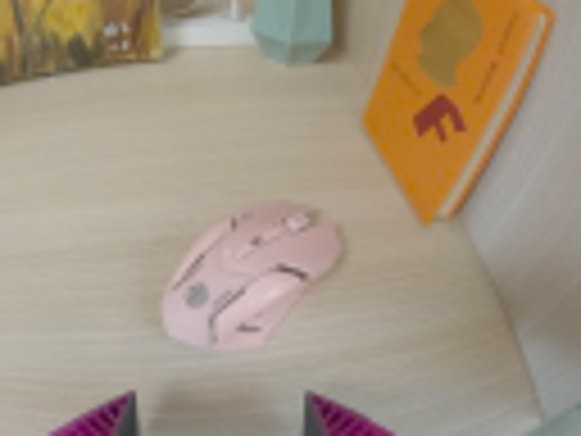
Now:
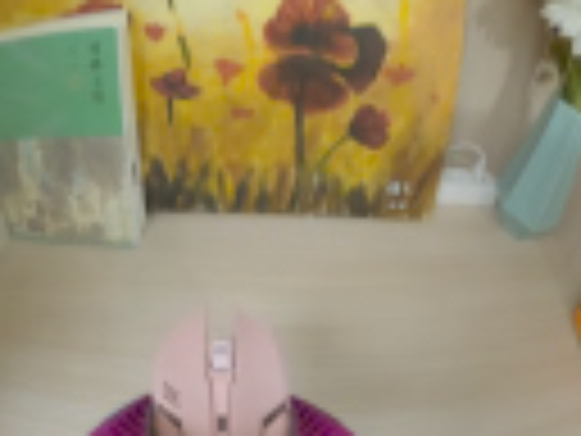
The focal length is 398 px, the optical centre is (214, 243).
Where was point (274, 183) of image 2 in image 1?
[5, 53]
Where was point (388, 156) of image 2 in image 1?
[95, 2]
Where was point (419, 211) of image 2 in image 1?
[146, 47]
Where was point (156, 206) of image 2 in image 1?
out of view
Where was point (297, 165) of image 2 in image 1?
[18, 32]
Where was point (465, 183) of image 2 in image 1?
[219, 26]
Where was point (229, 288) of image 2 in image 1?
out of view
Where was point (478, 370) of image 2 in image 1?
[179, 168]
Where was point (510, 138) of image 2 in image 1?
out of view
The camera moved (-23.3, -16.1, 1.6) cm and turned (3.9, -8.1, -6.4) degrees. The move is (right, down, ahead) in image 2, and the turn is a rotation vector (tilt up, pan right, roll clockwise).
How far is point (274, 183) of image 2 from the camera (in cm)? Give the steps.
Match in image 1: (5, 53)
Lens distortion: too large to triangulate
Depth by eye ~ 42.3 cm
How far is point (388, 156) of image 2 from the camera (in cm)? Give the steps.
Match in image 1: (95, 2)
Lens distortion: too large to triangulate
Depth by eye ~ 38.6 cm
